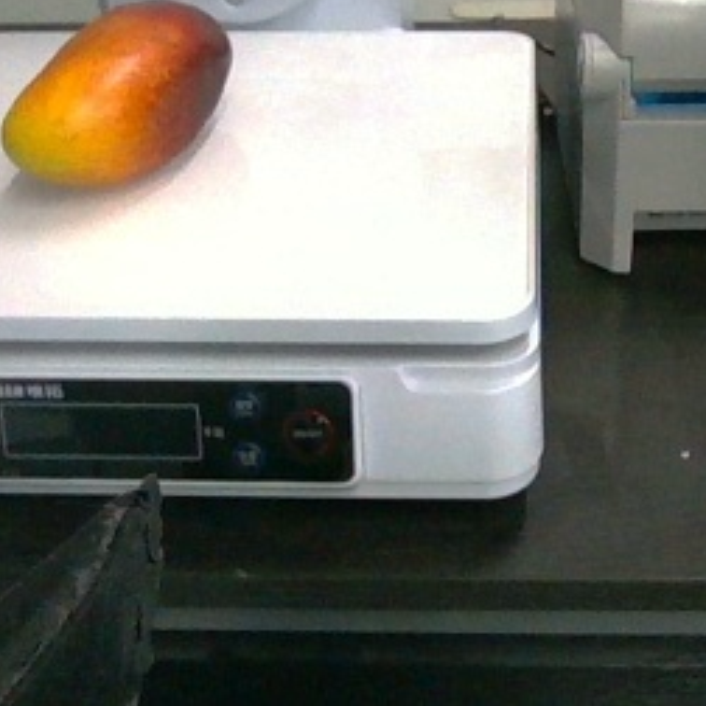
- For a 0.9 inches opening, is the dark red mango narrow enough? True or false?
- False.
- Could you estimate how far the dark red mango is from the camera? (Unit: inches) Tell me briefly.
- The distance between the lens and the dark red mango is 16.5 inches.
